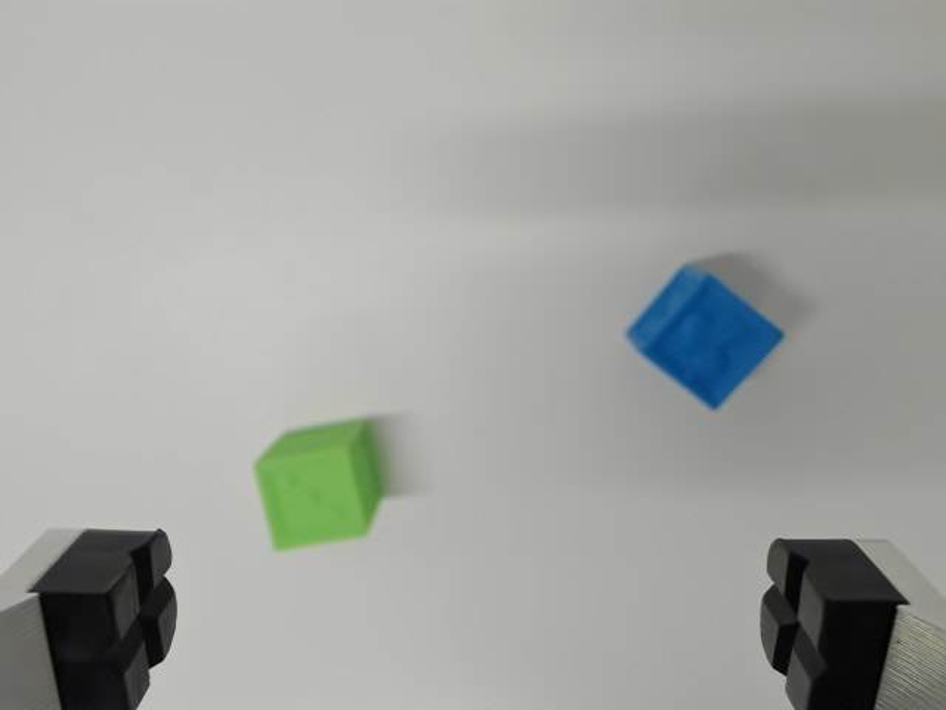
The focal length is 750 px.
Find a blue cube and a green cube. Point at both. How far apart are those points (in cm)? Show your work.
Blue cube: pixel (705, 335), depth ≈ 39.9 cm
Green cube: pixel (318, 485), depth ≈ 42.3 cm
Gap in the image plane ≈ 22.8 cm
Depth gap = 42.3 − 39.9 = 2.4 cm
Straight-line distance = √(gap in the image plane² + depth gap²) = √(22.8² + 2.4²) = 22.9 cm
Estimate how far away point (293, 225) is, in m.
0.445
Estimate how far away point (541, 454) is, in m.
0.469
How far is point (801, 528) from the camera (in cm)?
47.2
